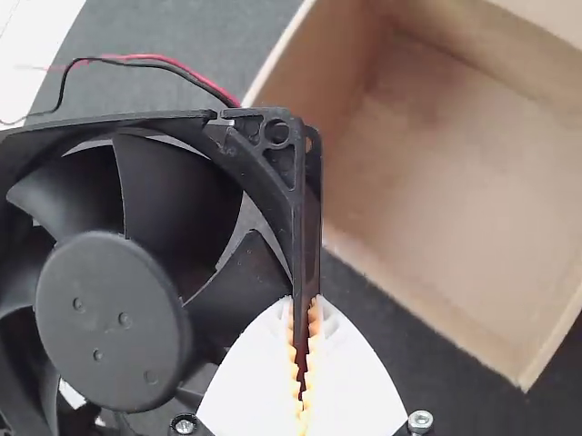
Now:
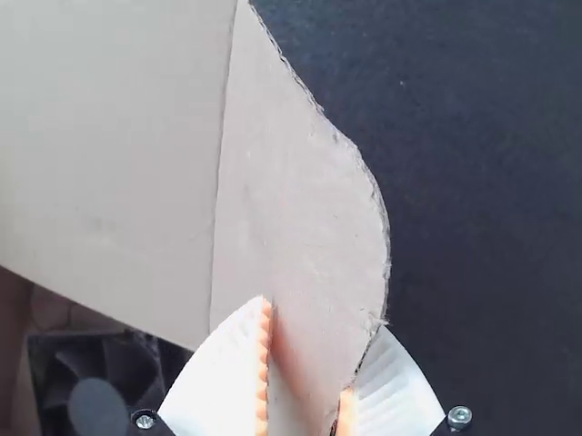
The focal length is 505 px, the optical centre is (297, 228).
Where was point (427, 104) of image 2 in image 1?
out of view
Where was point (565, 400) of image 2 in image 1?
out of view
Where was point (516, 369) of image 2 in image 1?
out of view
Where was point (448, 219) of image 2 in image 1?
out of view
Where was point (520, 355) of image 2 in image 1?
out of view
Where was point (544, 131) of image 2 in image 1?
out of view
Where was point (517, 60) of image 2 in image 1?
out of view
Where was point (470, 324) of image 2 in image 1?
out of view
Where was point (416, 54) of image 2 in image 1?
out of view
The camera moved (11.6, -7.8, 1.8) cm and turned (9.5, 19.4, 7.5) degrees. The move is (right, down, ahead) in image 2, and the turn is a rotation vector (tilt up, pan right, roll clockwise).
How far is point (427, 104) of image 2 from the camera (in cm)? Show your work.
In image 1: out of view, so can't triangulate
Depth by eye ≈ 28.6 cm
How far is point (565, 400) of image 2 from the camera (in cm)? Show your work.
In image 1: out of view, so can't triangulate
Depth by eye ≈ 23.0 cm
